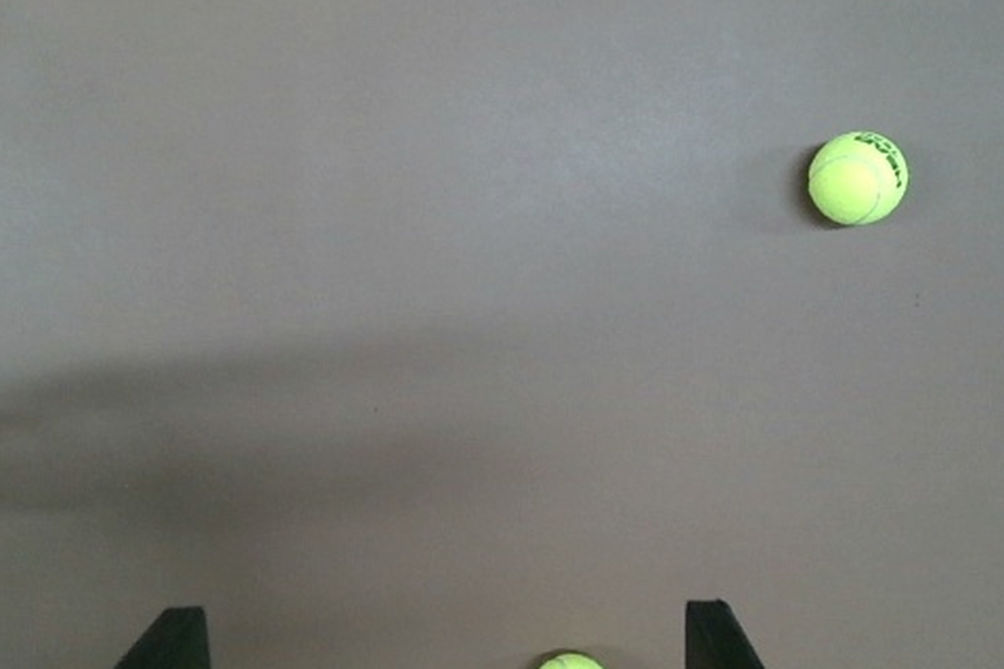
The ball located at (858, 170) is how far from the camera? Around 556 millimeters.
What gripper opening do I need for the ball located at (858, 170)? Around 63 millimeters.
